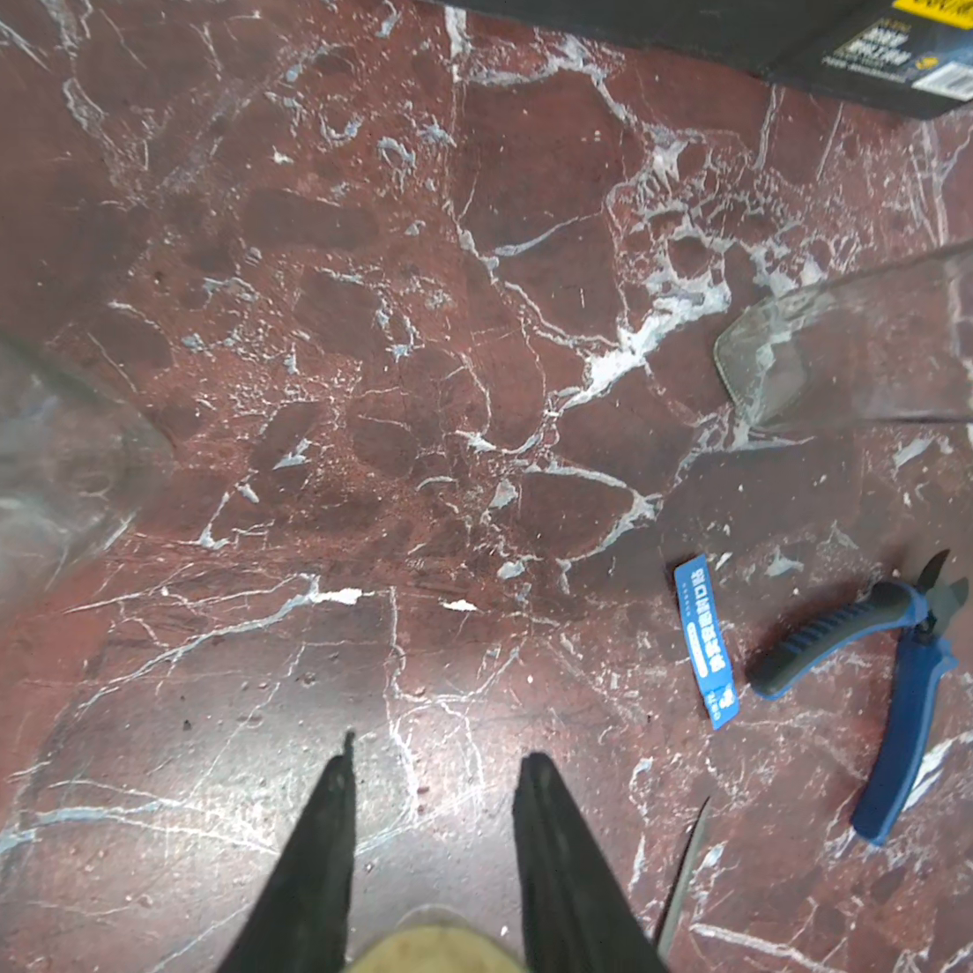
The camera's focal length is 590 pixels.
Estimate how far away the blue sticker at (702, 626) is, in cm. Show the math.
Physical span ≈ 7.9 cm
Opposite edges: (687, 562), (725, 722)
Span in pixels = sqrt((725 - 687)^2 + (722 - 562)^2) = 164 px
Depth = focal length * physical span / span in pixels = 590 * 7.9 / 164 = 28.4 cm
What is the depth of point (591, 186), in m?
0.282
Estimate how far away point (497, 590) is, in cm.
26.4
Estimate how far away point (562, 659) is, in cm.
27.4
